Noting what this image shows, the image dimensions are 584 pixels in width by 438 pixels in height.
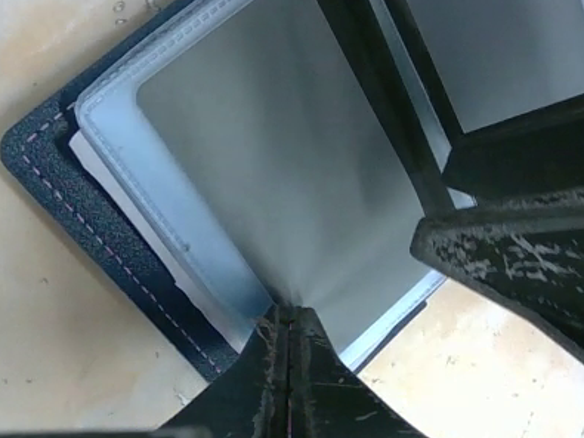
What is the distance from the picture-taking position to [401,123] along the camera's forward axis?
160 millimetres

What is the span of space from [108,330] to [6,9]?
0.066m

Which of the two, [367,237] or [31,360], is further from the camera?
[367,237]

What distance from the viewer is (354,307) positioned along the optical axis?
0.164m

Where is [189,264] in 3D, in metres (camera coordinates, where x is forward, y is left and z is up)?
(0.139, 0.022, -0.010)

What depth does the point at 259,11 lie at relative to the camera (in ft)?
0.447

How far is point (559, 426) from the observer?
0.756 ft

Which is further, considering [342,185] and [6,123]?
[342,185]

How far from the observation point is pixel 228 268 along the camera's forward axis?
14.4 cm

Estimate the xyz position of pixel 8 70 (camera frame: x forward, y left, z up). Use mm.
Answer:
(116, 52, 27)

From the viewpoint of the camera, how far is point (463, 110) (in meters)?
0.169

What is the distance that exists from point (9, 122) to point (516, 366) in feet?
0.559

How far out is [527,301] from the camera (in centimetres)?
12.6

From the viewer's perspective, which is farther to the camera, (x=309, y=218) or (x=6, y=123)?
(x=309, y=218)

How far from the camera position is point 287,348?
116 millimetres

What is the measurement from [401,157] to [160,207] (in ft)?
0.208

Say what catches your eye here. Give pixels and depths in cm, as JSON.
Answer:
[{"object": "card holder", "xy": [96, 203], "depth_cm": 12.7}]

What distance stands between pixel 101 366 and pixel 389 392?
0.280ft
